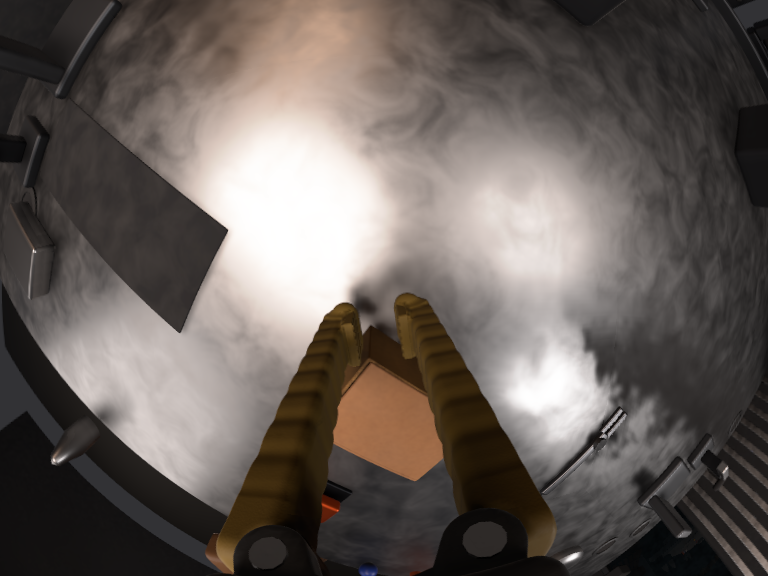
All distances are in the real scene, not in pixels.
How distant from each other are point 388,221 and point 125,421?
0.517 metres

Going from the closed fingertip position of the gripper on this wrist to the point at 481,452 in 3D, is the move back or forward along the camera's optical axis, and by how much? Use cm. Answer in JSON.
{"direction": "back", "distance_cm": 16.1}

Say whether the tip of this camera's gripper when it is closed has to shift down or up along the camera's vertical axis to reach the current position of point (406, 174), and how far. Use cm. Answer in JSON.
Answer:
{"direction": "up", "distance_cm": 13.3}

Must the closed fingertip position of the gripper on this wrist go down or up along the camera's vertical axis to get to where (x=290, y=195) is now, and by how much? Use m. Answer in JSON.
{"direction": "up", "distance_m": 0.116}

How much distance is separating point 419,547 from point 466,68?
2.327 ft

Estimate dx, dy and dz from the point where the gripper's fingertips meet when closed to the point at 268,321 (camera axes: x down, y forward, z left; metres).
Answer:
(0.006, 0.055, 0.114)

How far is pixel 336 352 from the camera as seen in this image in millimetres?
166

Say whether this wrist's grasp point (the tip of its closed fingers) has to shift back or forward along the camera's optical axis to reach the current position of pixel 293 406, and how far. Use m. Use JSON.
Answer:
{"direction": "back", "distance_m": 0.124}

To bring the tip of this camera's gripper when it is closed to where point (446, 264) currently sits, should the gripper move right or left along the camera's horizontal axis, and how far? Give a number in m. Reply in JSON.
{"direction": "right", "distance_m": 0.064}

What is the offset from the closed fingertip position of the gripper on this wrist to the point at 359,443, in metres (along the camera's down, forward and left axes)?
(0.106, 0.000, 0.017)

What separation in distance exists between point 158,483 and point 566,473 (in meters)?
2.528

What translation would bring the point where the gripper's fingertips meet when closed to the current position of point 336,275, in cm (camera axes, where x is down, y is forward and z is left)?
(-4.1, 4.7, 4.1)

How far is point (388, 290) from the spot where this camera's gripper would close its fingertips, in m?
0.058

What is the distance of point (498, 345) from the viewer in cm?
29.9

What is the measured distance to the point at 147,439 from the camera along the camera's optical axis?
12.94 inches

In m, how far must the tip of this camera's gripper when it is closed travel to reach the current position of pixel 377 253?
0.074

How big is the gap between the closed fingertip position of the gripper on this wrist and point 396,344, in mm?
62

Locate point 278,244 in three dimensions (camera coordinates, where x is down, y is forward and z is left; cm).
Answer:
(-4.2, 27.0, 10.1)

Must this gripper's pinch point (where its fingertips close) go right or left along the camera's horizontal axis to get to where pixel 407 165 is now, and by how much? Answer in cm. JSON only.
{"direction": "right", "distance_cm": 2.6}

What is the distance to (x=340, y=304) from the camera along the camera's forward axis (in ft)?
0.733
